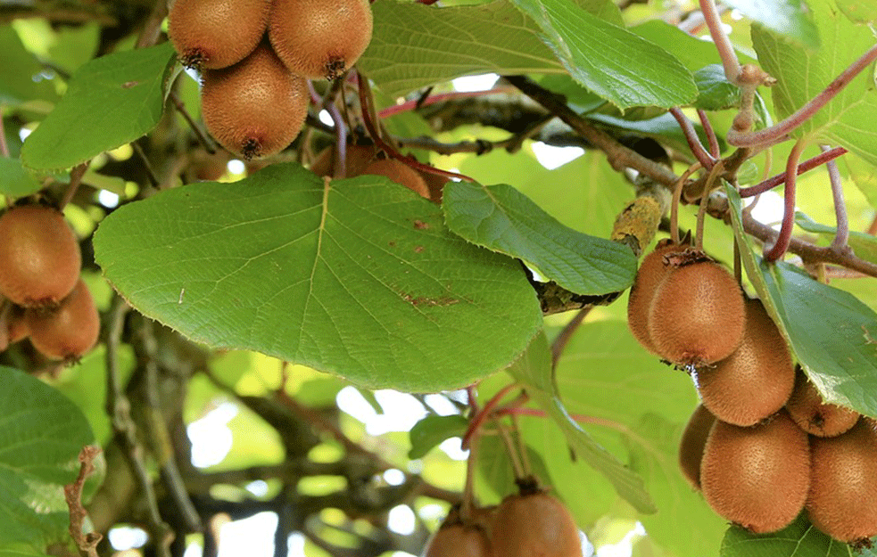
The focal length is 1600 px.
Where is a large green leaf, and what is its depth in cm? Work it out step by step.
Pixel: (323, 278)
Endpoints: (98, 232), (541, 321)
Span in pixels = sqrt((541 - 98)^2 + (321 - 232)^2) = 452 px
Physical span: about 23.2 cm
Depth = focal length * physical span / span in pixels = 1600 * 23.2 / 452 = 82.1 cm
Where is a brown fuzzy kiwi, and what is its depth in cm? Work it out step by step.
Pixel: (750, 373)
Endpoints: (728, 422), (773, 322)
Span in pixels = sqrt((773 - 728)^2 + (422 - 322)^2) = 110 px
Physical span: about 5.5 cm
Depth = focal length * physical span / span in pixels = 1600 * 5.5 / 110 = 80.0 cm
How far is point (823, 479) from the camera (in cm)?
81.4
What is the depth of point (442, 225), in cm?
85.3
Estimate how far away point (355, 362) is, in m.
0.79
